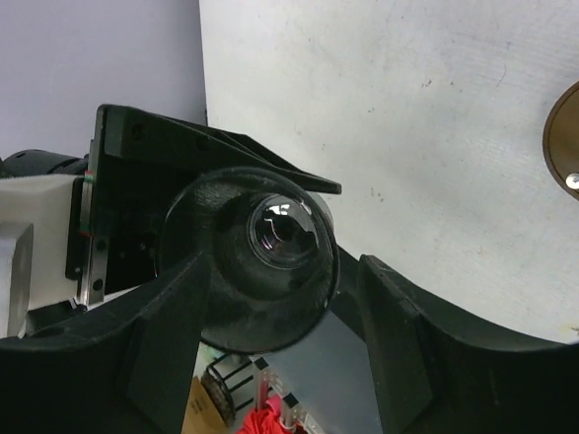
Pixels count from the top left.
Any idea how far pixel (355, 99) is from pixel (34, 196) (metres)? It's about 0.374 metres.
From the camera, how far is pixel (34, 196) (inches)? 6.3 inches from the camera.
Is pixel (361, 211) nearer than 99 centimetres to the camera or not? yes
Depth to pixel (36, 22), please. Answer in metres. 0.587 metres or so.
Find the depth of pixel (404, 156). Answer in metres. The depth is 0.429 metres.
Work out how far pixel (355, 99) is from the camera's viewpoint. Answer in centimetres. About 45.7 centimetres.
